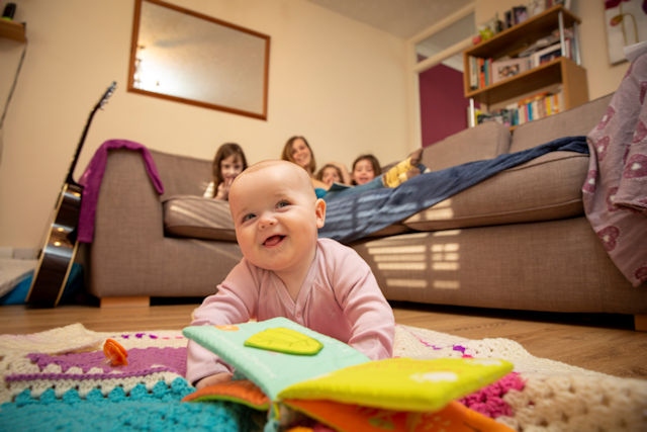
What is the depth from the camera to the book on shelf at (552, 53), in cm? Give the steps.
Opposite edges: (528, 60), (572, 47)
Physical span across the line of sight ≈ 30.9 cm
Span in pixels = sqrt((572 - 528)^2 + (60 - 47)^2) = 46 px
Focal length ≈ 390 px
Distance from the camera = focal length * physical span / span in pixels = 390 * 30.9 / 46 = 262.0 cm
